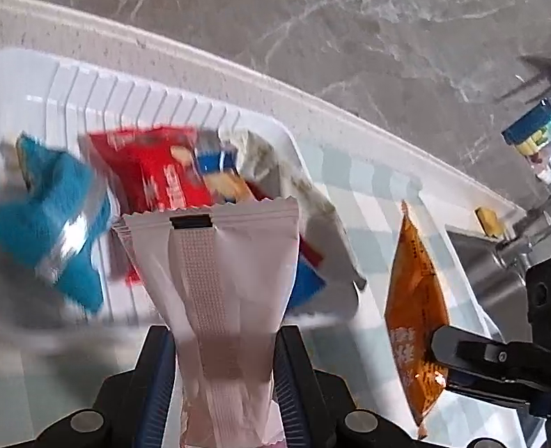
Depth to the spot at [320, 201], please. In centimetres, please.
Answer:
About 32.7 centimetres.
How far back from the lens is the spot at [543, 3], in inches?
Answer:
The camera is 15.4 inches from the spot at [543, 3].
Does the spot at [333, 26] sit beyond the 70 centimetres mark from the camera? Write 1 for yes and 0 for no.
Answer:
0
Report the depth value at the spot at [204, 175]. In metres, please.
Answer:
Maybe 0.308 metres.
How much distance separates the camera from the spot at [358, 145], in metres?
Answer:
0.518 metres from the camera.
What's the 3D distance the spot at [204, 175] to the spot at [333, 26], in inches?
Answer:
The distance is about 7.1 inches.
